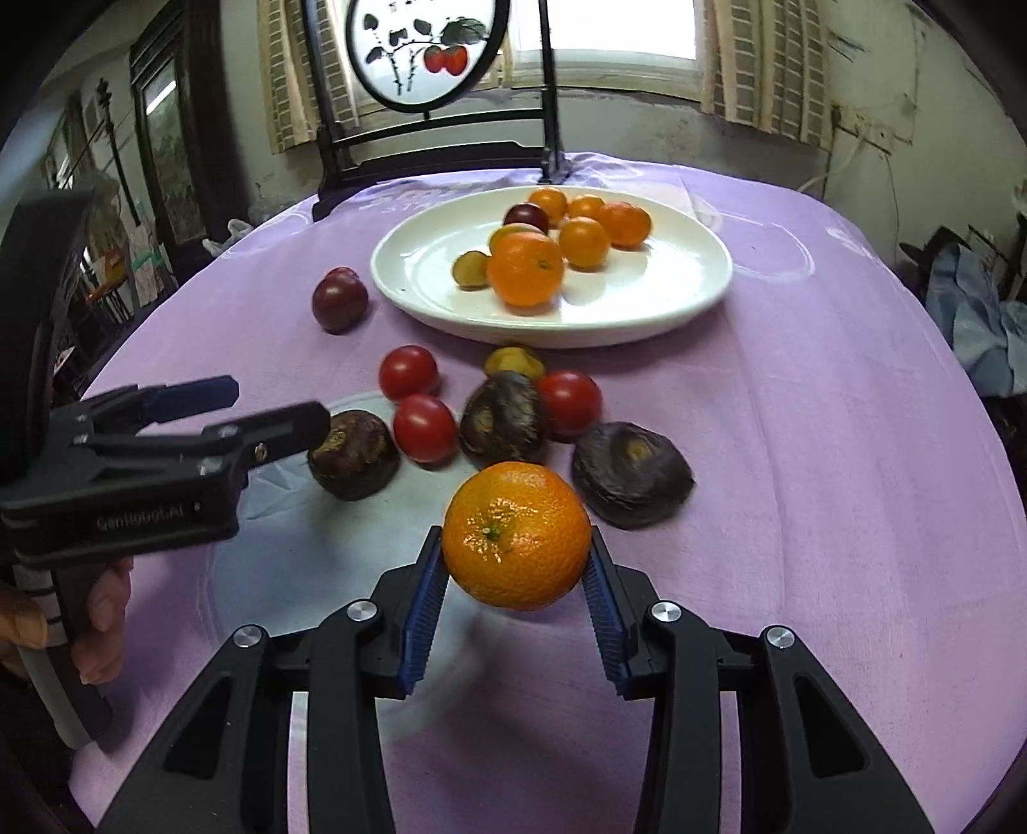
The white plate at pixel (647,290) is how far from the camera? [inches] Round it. I'd estimate 9 inches.
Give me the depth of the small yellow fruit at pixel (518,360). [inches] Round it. The depth is 7 inches.
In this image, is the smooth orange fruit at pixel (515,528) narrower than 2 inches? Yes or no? Yes.
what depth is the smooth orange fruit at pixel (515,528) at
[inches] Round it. 4 inches or so.
